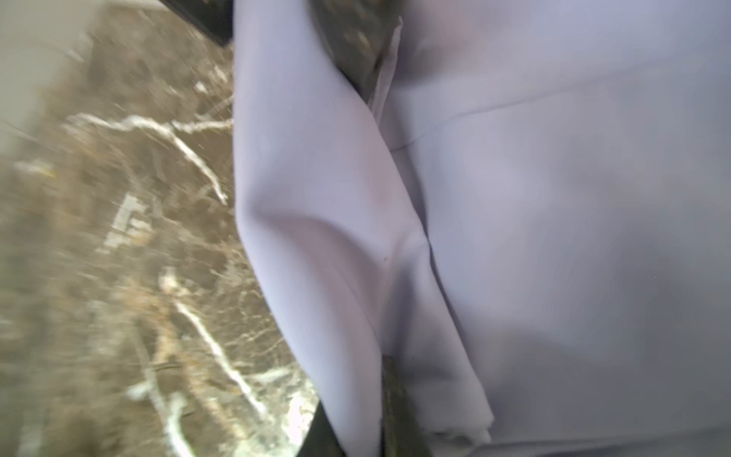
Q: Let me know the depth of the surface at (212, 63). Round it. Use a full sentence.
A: The surface at (212, 63) has a depth from the camera of 20 centimeters.
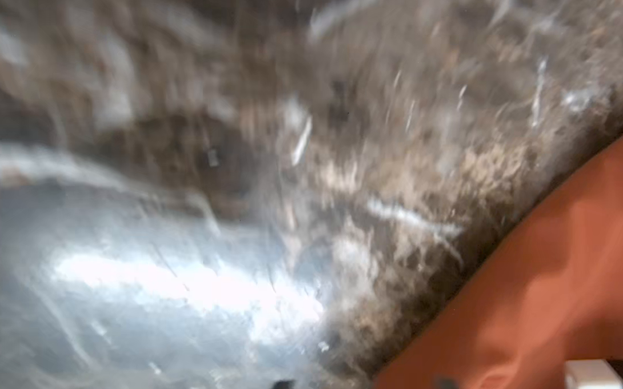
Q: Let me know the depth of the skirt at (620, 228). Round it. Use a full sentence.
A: The skirt at (620, 228) has a depth from the camera of 15 centimeters.
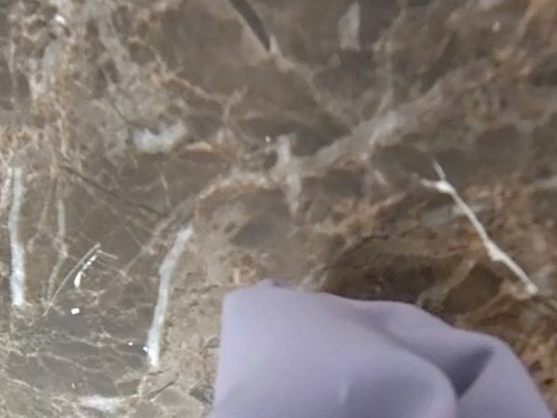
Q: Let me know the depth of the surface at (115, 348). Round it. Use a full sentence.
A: The surface at (115, 348) has a depth from the camera of 15 centimeters.
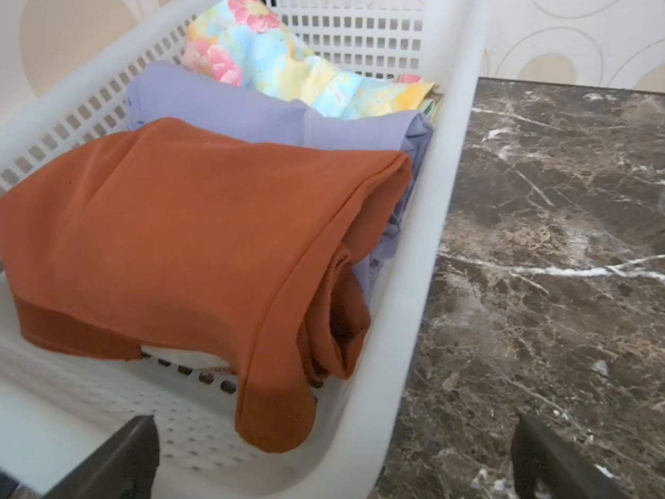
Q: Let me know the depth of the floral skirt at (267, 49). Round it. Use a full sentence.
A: The floral skirt at (267, 49) has a depth from the camera of 28 centimeters.
